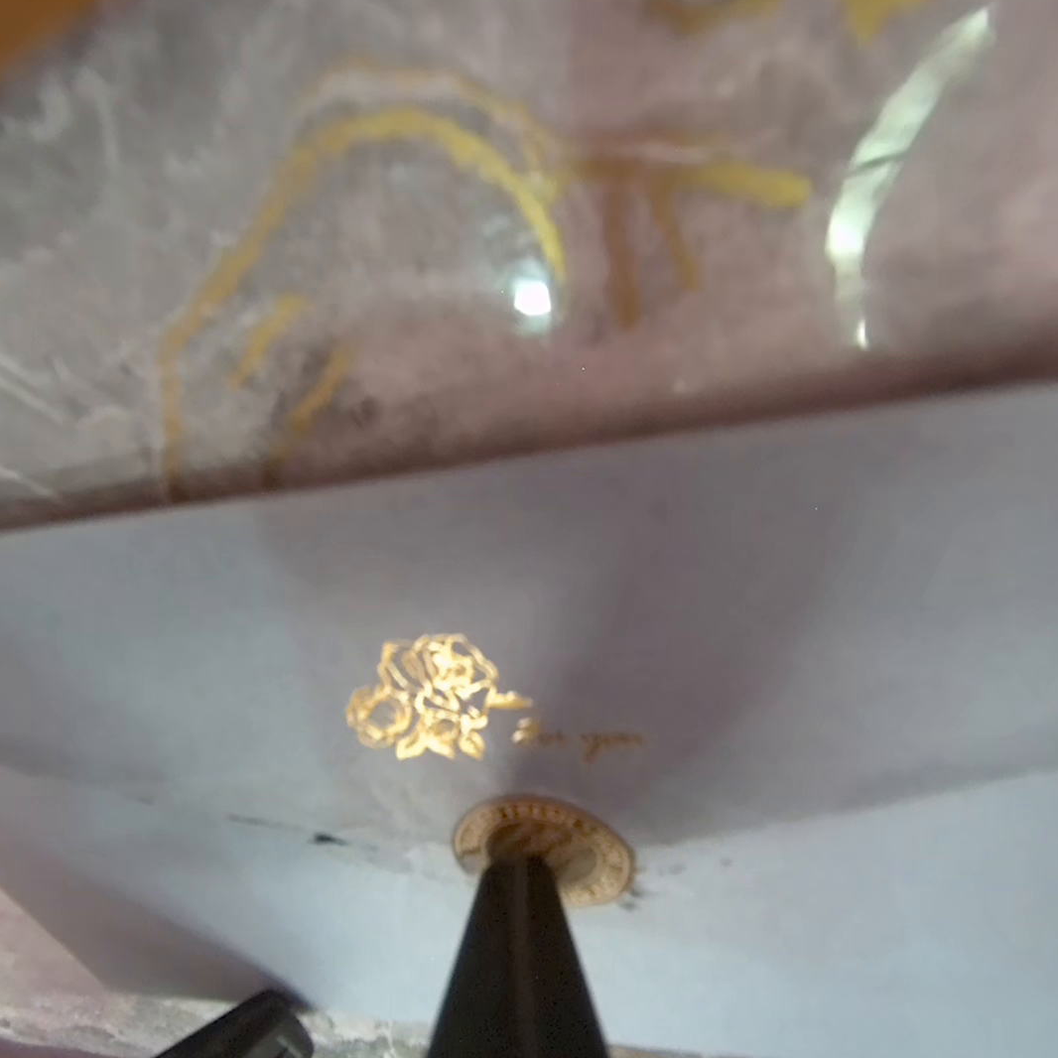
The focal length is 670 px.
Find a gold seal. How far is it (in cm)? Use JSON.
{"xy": [595, 864], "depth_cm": 9.0}
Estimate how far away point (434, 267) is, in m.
0.06
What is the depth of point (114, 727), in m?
0.09
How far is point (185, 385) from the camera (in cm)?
6.4
